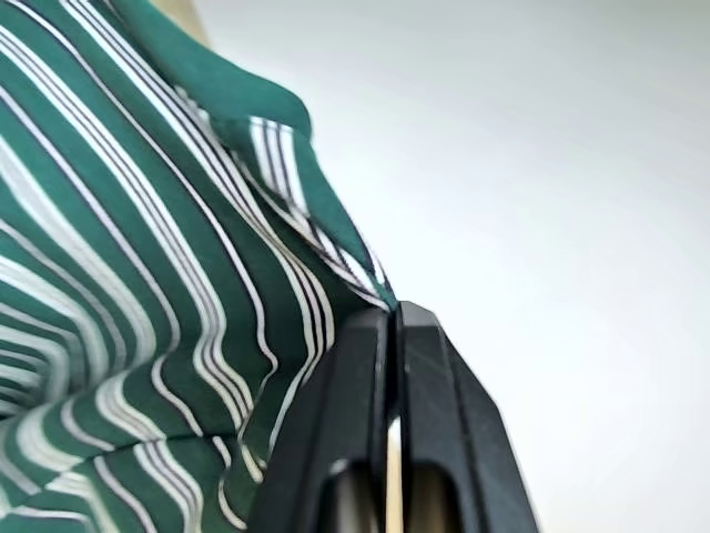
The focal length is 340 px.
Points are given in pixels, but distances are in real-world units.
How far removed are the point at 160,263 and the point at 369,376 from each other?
0.106 m

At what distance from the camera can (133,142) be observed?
0.379 ft

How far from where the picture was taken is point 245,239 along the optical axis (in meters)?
0.113

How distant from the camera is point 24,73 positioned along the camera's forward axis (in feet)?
0.352

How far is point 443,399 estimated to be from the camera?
6.0 cm

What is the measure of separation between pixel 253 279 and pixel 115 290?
0.206 feet

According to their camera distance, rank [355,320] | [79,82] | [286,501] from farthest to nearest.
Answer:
[79,82]
[355,320]
[286,501]

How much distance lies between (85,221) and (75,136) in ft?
0.098

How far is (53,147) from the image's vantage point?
11.9 cm

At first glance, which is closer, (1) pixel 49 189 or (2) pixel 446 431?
(2) pixel 446 431

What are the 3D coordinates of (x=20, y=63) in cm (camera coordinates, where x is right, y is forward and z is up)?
(-11.2, 10.6, 7.3)

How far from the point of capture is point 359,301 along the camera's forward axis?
86 millimetres

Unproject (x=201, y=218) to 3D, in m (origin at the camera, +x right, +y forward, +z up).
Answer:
(-0.059, 0.123, 0.025)

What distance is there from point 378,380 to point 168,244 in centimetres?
10.6

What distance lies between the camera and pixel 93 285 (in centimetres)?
13.4

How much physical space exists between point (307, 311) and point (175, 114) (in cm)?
7.4

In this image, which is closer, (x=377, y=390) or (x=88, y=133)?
(x=377, y=390)

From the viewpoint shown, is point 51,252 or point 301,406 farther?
point 51,252

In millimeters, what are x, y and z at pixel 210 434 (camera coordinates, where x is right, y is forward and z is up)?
(-54, 120, -53)

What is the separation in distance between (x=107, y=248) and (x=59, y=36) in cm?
7.2

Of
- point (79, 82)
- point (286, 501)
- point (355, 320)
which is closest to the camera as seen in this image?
point (286, 501)

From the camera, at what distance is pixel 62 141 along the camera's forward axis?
0.388 ft

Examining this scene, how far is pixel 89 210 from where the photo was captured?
12.6cm
